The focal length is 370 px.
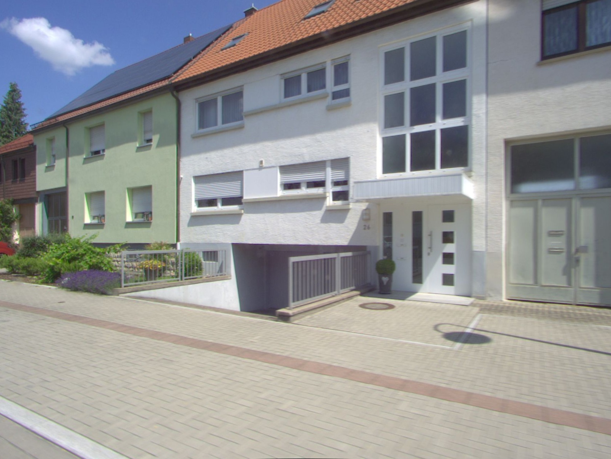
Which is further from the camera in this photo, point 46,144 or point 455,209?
point 46,144

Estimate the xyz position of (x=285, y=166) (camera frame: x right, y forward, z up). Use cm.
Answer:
(-62, 1156, 184)

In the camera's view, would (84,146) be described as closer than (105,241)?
No

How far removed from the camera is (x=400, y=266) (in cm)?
967

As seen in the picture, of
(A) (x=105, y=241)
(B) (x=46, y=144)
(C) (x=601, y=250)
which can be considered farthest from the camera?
(B) (x=46, y=144)

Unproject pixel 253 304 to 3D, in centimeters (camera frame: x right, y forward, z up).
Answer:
(-189, 1353, -261)

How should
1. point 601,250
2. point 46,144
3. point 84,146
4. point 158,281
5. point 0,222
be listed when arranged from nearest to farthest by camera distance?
point 601,250, point 158,281, point 84,146, point 46,144, point 0,222

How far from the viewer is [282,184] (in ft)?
38.3

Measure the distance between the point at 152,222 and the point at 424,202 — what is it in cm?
1056

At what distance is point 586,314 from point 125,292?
1009 centimetres

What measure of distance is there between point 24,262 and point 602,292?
17593 mm

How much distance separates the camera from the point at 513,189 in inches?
333

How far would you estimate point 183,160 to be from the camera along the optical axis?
14.0 m

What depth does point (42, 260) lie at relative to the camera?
46.2 ft

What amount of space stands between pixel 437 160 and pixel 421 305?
3.45m

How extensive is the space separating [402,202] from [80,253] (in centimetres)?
1046

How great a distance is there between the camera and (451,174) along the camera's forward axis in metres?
7.46

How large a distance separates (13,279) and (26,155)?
11333 millimetres

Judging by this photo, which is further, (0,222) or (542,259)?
(0,222)

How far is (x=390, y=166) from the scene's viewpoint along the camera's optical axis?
34.8 ft

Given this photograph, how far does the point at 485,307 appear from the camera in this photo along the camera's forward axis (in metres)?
7.69

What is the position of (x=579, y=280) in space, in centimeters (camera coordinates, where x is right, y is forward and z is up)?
(567, 778, -101)

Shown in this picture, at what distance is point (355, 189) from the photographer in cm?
859
